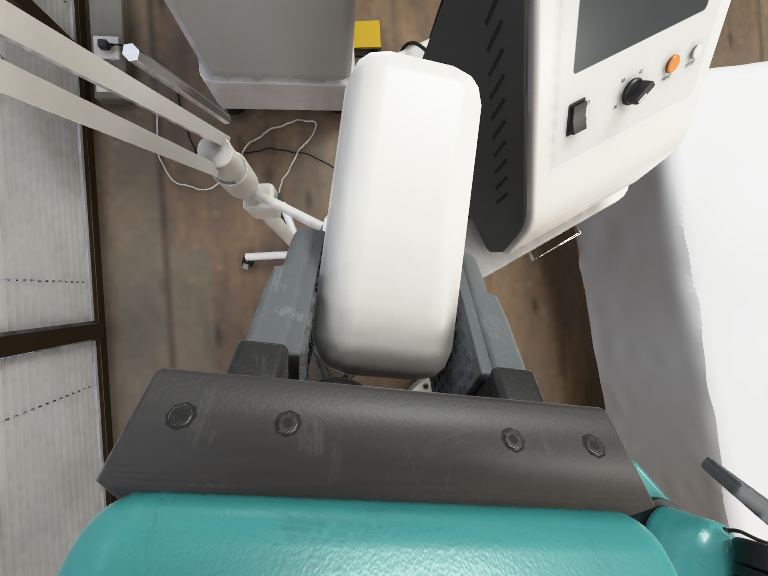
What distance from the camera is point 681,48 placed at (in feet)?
1.346

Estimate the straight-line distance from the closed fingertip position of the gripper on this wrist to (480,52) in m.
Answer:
0.400

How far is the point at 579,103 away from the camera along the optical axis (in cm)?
38.7

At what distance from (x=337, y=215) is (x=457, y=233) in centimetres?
3.5

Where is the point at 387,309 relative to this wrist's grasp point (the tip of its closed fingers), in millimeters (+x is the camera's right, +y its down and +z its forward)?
(3, 10, -40)

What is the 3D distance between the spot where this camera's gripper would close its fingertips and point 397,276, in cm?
4.0

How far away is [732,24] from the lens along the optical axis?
1.682 meters

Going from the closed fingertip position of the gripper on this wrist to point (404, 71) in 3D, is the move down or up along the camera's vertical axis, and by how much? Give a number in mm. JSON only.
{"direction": "up", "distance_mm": 58}

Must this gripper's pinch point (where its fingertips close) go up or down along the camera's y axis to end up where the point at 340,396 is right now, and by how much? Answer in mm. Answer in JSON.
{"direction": "down", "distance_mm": 25}

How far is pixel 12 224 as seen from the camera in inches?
36.16

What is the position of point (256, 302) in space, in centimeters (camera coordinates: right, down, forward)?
(-51.0, 5.8, 132.3)

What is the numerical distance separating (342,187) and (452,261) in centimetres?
3.8

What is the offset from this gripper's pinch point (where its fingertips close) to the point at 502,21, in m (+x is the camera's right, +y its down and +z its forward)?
(0.126, -0.275, 0.214)

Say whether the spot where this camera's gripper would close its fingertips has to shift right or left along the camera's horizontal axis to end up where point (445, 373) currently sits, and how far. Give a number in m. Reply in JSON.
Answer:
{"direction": "right", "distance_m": 0.022}

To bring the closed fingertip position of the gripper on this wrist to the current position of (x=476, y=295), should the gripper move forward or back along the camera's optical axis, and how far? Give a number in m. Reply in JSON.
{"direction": "back", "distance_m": 0.027}

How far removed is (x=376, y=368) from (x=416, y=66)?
0.087 m

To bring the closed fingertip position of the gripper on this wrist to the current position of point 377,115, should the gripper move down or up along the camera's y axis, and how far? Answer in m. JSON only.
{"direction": "up", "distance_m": 0.045}

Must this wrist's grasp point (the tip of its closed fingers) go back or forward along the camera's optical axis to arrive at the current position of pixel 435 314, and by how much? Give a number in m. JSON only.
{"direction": "back", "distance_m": 0.038}

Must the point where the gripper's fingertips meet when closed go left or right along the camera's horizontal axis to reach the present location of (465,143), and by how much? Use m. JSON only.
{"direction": "right", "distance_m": 0.026}

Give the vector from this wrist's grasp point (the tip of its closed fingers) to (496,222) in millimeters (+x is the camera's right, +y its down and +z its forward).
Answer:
(188, -105, 416)
